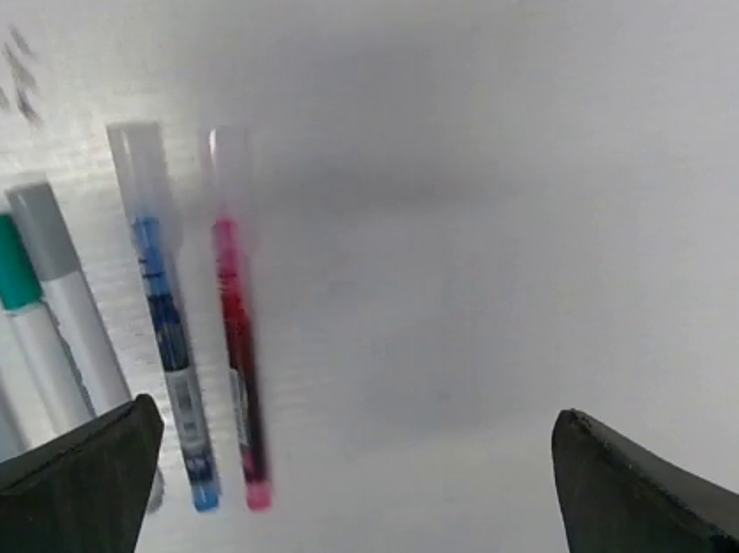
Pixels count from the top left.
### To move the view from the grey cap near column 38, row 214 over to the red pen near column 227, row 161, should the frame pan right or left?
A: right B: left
A: right

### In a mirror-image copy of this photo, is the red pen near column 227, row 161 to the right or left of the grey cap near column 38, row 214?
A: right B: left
B: left

